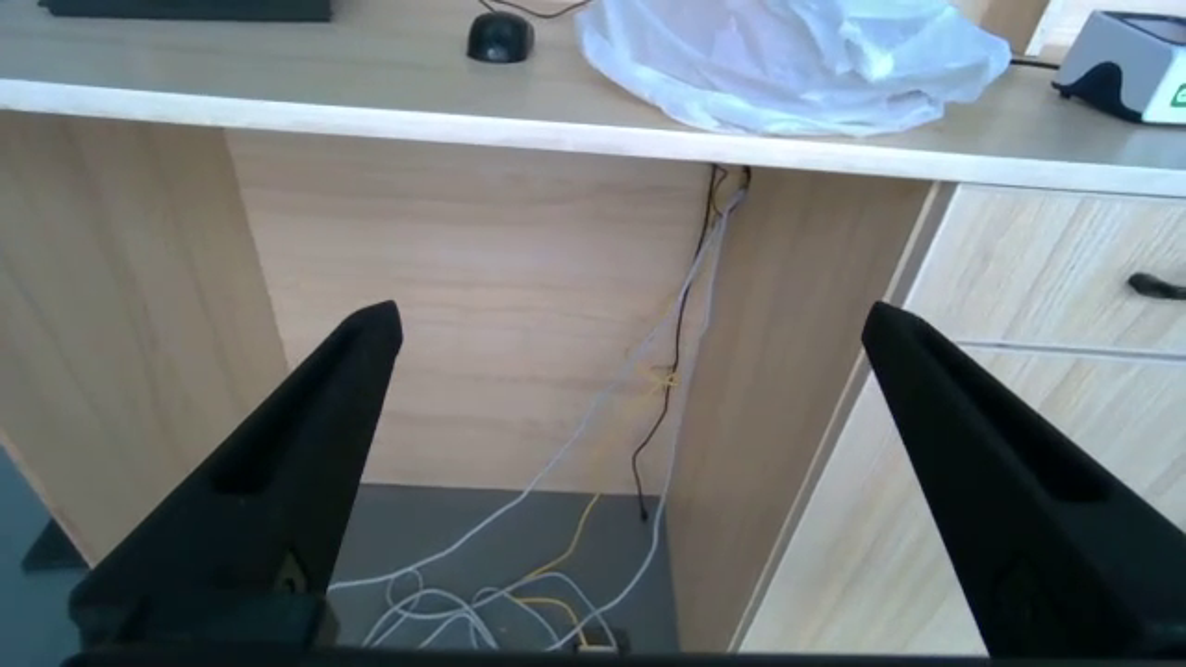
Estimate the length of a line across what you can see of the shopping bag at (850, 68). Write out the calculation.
Actual size ≈ 23.8 cm
Edge pixels: (593, 68), (1007, 68)
Size in pixels = 1007 - 593 = 414 px
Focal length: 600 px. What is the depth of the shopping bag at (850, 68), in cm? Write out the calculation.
Distance from the camera = focal length * actual size / size in pixels = 600 * 23.8 / 414 = 34.5 cm
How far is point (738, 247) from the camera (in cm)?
78.0
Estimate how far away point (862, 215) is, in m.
0.490
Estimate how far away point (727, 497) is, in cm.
81.2
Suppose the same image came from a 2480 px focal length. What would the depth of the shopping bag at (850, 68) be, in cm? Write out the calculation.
Distance from the camera = focal length * actual size / size in pixels = 2480 * 23.8 / 414 = 142.6 cm
